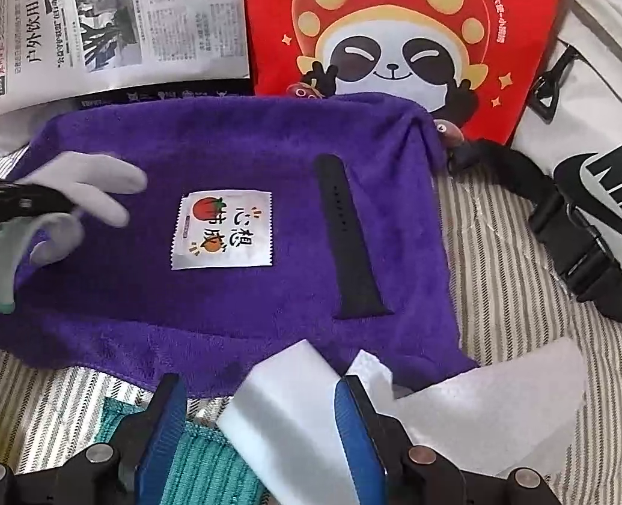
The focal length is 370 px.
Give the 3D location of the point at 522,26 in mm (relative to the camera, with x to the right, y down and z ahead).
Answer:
(158, -166, 198)

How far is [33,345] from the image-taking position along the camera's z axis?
0.547ft

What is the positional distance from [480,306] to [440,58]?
180 millimetres

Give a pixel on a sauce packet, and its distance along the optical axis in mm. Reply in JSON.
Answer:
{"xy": [222, 228], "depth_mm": 231}

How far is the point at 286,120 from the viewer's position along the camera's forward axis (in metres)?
0.28

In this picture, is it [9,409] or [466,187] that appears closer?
[9,409]

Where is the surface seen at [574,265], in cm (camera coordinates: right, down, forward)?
(19.4, 0.3, 21.9)

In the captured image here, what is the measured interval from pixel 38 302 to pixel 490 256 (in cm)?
31.5

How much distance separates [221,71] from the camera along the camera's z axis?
0.923 feet

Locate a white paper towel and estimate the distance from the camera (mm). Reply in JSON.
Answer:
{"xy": [488, 415], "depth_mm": 135}

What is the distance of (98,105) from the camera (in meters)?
0.30

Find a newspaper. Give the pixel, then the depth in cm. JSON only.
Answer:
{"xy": [115, 18], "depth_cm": 23.9}

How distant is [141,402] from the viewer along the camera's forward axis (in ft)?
0.56

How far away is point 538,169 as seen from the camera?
0.851 feet

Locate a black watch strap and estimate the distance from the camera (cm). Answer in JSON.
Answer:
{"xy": [350, 240], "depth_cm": 23.3}

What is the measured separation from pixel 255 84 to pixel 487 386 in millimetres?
281

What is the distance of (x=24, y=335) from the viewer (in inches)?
6.40

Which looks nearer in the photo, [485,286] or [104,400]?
[104,400]

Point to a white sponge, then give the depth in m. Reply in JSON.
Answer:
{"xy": [295, 445], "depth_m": 0.121}

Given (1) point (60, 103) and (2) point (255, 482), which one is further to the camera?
(1) point (60, 103)

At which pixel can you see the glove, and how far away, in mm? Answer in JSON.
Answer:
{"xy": [91, 186], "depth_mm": 196}

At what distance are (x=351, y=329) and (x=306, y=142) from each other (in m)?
0.16

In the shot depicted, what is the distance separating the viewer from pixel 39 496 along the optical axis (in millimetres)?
51
